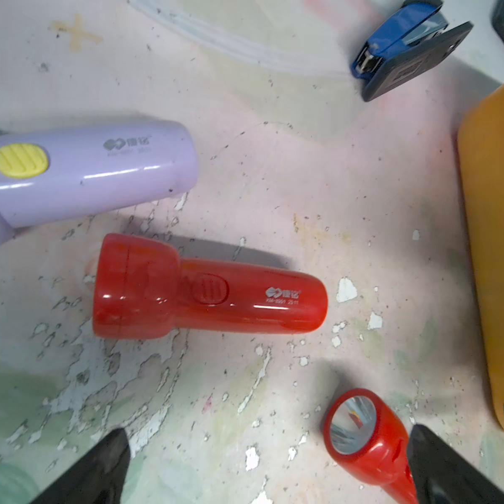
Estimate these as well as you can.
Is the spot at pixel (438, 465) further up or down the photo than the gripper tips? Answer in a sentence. In the photo, the spot at pixel (438, 465) appears further down.
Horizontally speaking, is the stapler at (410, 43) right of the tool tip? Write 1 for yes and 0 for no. 1
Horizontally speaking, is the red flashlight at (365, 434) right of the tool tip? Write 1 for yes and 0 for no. 1
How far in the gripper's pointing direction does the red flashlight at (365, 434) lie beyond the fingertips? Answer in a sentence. The remaining forward travel before the fingers are even with the red flashlight at (365, 434) is 1.8 in.
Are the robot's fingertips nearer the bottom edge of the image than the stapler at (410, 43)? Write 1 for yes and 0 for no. 1.
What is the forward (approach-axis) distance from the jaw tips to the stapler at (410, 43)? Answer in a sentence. In the gripper's forward direction, the gap from the tips to the stapler at (410, 43) measures 10.1 in.
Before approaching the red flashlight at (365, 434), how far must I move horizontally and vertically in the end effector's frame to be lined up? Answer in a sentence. To line the gripper up with the red flashlight at (365, 434) in its own frame, it should move 2.3 in right and 2.7 in down.
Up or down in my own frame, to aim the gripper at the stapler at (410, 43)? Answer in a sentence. In the gripper's frame, pointing straight at the stapler at (410, 43) requires the gripper to move up.
